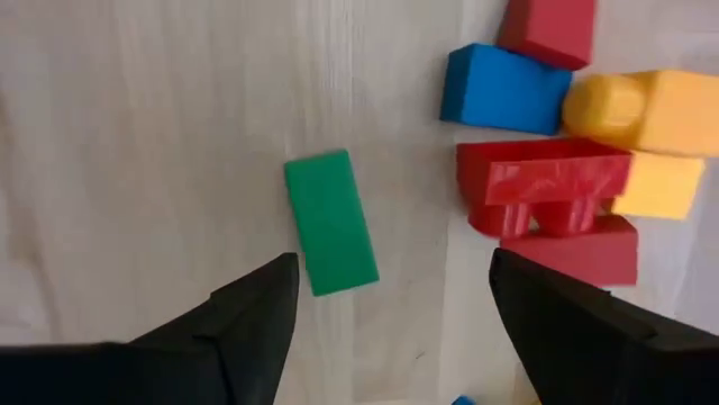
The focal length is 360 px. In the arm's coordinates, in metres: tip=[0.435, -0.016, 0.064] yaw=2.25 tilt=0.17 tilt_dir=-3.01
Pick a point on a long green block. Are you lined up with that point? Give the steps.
Long green block: pixel (329, 221)
Going straight down, the gripper lands at: (369, 213)
Error right in the picture: about -0.019 m
Error up in the picture: about 0.001 m
Picture right, in the arm's axes = (cos(yaw), sin(yaw)) = (cos(2.25), sin(2.25)) = (-0.628, 0.778)
Picture up, in the arm's axes = (-sin(yaw), cos(yaw)) = (-0.778, -0.628)
Move = error right * picture right + error up * picture up = -0.019 * (-0.628, 0.778) + 0.001 * (-0.778, -0.628) = (0.011, -0.015) m
Goal = tip + move = (0.435, -0.016) + (0.011, -0.015) = (0.446, -0.031) m
Distance to move = sqrt(0.011^2 + (-0.015)^2) = 0.019 m
Lined up (within 0.02 m)? 0.019 < 0.02, so yes
